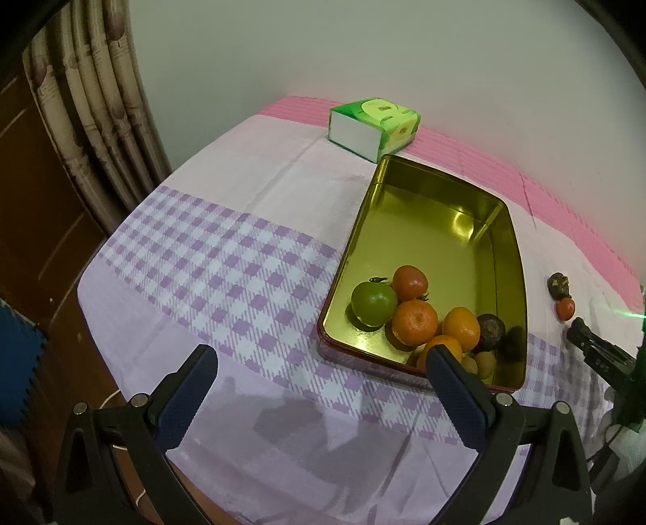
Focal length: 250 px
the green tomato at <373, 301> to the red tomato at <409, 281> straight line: 4.1cm
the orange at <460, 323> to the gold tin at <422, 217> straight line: 14.8cm
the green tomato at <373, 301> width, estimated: 3.7cm
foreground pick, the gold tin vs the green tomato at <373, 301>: The green tomato
